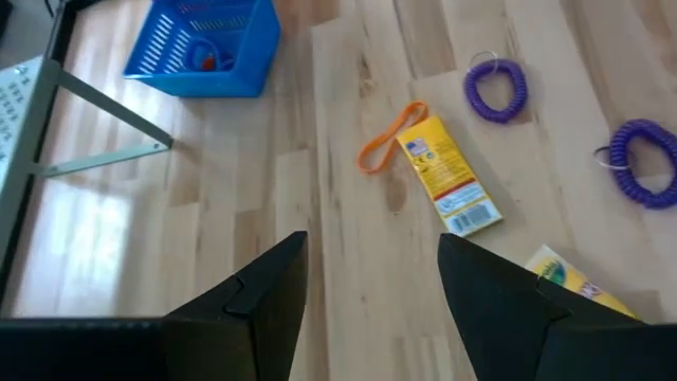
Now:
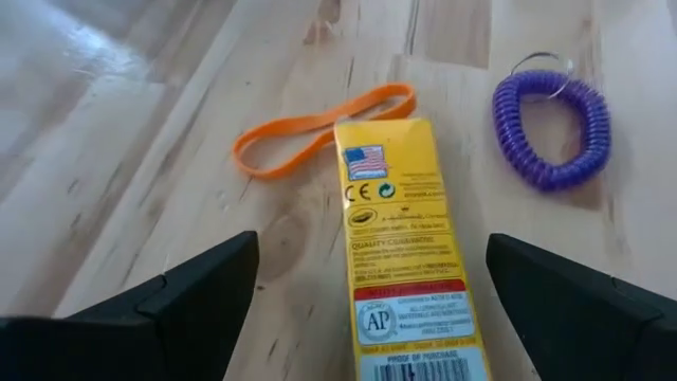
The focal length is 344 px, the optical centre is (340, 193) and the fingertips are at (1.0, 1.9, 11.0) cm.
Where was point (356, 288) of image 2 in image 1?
[433, 197]
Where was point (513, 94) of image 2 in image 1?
[471, 82]
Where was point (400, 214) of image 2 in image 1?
[439, 162]
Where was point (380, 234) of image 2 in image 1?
[434, 173]
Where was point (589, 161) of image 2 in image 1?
[518, 101]
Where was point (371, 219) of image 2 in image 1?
[428, 169]
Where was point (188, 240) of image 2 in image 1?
[357, 210]
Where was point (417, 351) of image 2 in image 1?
[464, 209]
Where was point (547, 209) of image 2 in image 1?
[506, 131]
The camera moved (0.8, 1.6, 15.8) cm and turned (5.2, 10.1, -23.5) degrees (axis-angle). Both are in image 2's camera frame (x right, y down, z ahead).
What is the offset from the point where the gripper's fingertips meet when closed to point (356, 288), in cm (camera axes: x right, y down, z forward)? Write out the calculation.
Same point in image 1: (433, 197)
Lens distortion: small
Corrected for the turn = (433, 197) rotated by (-5.2, -10.1, 23.5) degrees = (357, 251)
Disparity in y = 251 − 288 = -37 px
Pixels from centre = 251 − 193 = 58 px
Depth = (focal length × move down − pixels from centre × move ahead) / disparity = (344 × 1.6 − 58 × 15.8) / (-37) = (550.4 − 916.4) / (-37) = -366 / (-37) = 9.9 cm
Right of the camera = (x − centre x) × depth / focal length = (356 − 340) × 9.9 / 344 = 0.5 cm
Down from the camera = (y − centre y) × depth / focal length = (288 − 193) × 9.9 / 344 = 2.7 cm
Offset = (right, down, depth) − fingertips = (0.5, 2.7, 9.9) − (1.0, 1.9, 11.0) = (-0.5, 0.8, -1.1) cm
If I closed now, would that point be between the fingertips? yes
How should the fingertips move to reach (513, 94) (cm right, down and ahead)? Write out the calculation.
Same point in image 1: (471, 82)
Lens distortion: small
Corrected for the turn = (471, 82) rotated by (-5.2, -10.1, 23.5) degrees = (429, 165)
Disparity in x = 429 − 513 = -84 px
Pixels from centre = 429 − 340 = 89 px
Depth = (focal length × move right − pixels from centre × move ahead) / disparity = (344 × 0.8 − 89 × 15.8) / (-84) = (275.2 − 1406.2) / (-84) = -1131 / (-84) = 13.5 cm
Right of the camera = (x − centre x) × depth / focal length = (513 − 340) × 13.5 / 344 = 6.8 cm
Down from the camera = (y − centre y) × depth / focal length = (94 − 193) × 13.5 / 344 = -3.9 cm
Offset = (right, down, depth) − fingertips = (6.8, -3.9, 13.5) − (1.0, 1.9, 11.0) = (5.8, -5.8, 2.5) cm
If I closed now, would that point be between the fingertips? no
